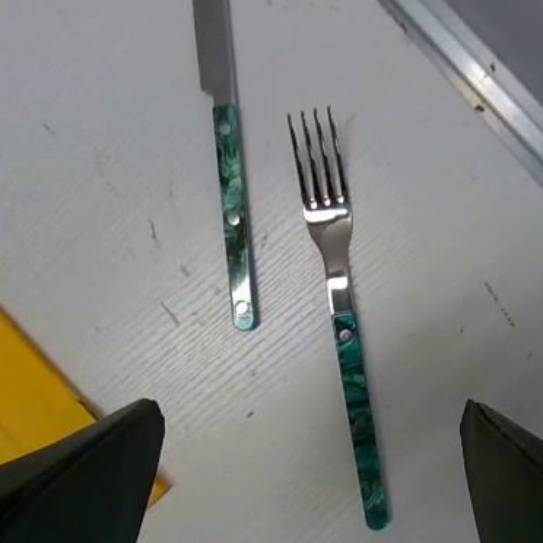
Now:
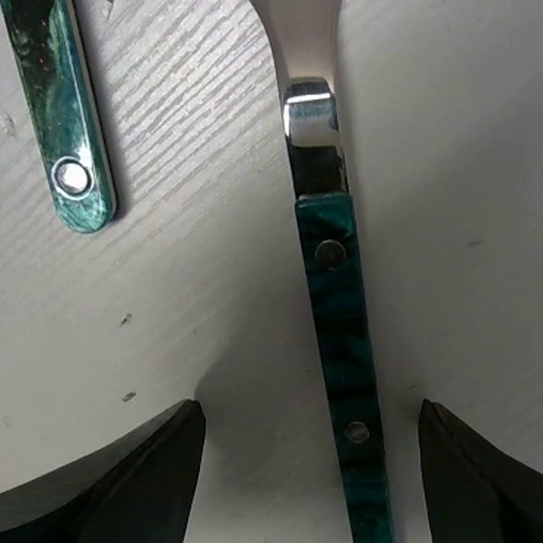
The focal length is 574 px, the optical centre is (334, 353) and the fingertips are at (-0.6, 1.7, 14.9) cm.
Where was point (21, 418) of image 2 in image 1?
[194, 427]
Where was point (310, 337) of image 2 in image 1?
[338, 380]
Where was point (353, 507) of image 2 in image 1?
[360, 473]
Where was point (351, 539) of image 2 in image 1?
[360, 495]
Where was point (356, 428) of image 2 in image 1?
[360, 422]
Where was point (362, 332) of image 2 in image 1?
[361, 372]
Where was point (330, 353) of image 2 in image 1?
[346, 383]
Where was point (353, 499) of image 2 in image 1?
[360, 468]
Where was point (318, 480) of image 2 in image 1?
[343, 462]
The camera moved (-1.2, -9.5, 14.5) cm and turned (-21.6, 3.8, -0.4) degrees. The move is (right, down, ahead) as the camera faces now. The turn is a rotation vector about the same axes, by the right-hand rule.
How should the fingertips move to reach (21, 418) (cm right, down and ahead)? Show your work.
Same point in image 1: (194, 427)
Lens distortion: small
With the camera's turn undone = (194, 427) rotated by (21.6, -3.8, 0.4) degrees = (149, 205)
Parallax in y = 205 − 418 = -213 px
Pixels from centre = 205 − 353 = -148 px
Depth = (focal length × move down − pixels from centre × move ahead) ÷ parallax = (574 × (-9.5) − (-148) × 14.5) ÷ (-213) = (-5453 − (-2146)) ÷ (-213) = -3307 ÷ (-213) = 15.5 cm
Right of the camera ≈ -8.6 cm
Down from the camera ≈ 1.8 cm
Offset = (right, down, depth) − fingertips = (-8.6, 1.8, 15.5) − (-0.6, 1.7, 14.9) = (-8.0, 0.1, 0.6) cm
Between the fingers? no
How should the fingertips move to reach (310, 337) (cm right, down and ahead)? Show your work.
Same point in image 1: (338, 380)
Lens distortion: small
With the camera's turn undone = (338, 380) rotated by (21.6, -3.8, 0.4) degrees = (299, 156)
Parallax in y = 156 − 337 = -181 px
Pixels from centre = 156 − 353 = -197 px
Depth = (focal length × move down − pixels from centre × move ahead) ÷ parallax = (574 × (-9.5) − (-197) × 14.5) ÷ (-181) = (-5453 − (-2856.5)) ÷ (-181) = -2596.5 ÷ (-181) = 14.3 cm
Right of the camera = (x − centre x) × depth ÷ focal length = (310 − 334) × 14.3 ÷ 574 = -0.6 cm
Down from the camera = (y − centre y) × depth ÷ focal length = (337 − 353) × 14.3 ÷ 574 = -0.4 cm
Offset = (right, down, depth) − fingertips = (-0.6, -0.4, 14.3) − (-0.6, 1.7, 14.9) = (0.0, -2.1, -0.6) cm
Between the fingers? maybe
